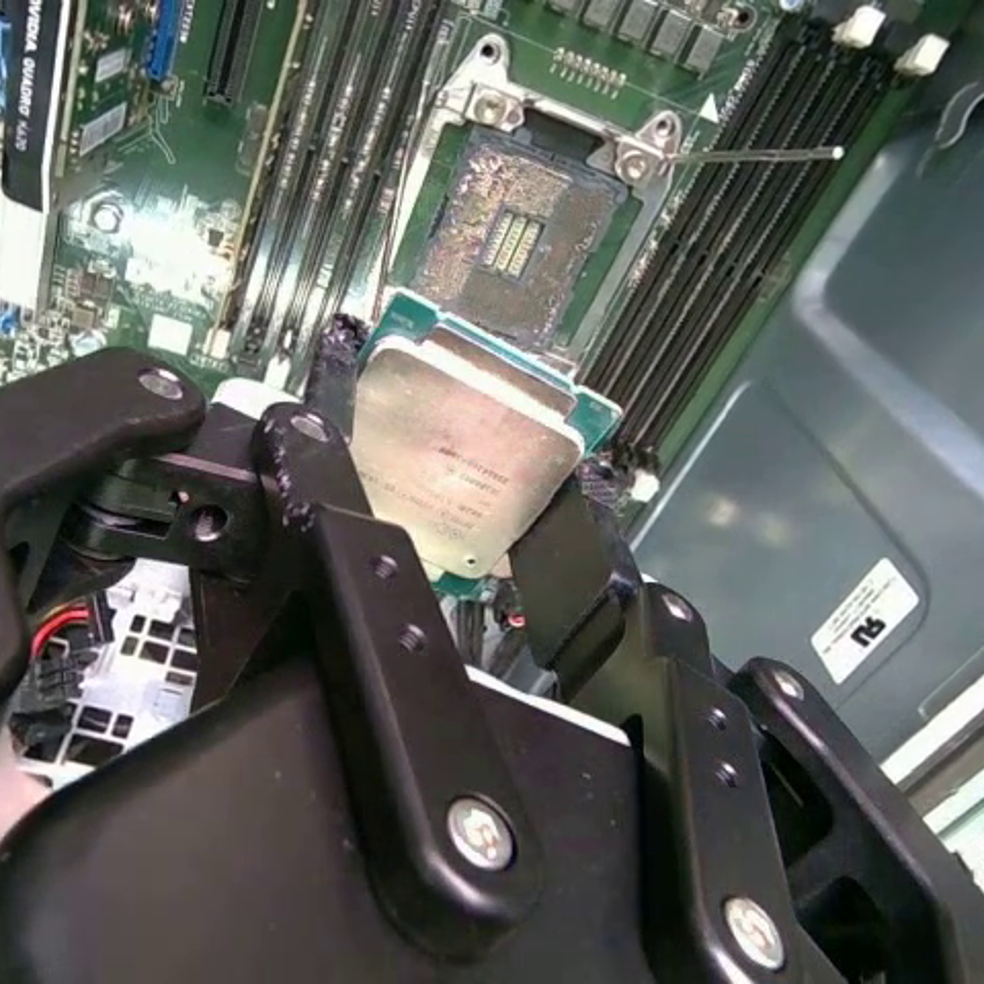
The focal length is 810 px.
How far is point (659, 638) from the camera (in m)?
0.114
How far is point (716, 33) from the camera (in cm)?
21.7
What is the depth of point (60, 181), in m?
0.180
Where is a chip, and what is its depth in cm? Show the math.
Pixel: (527, 214)
Edge pixels: (445, 203), (580, 270)
Size in pixels = sqrt((580 - 445)^2 + (270 - 203)^2) = 151 px
Physical size ≈ 4.8 cm
Distance from the camera = focal length * physical size / size in pixels = 810 * 4.8 / 151 = 25.7 cm
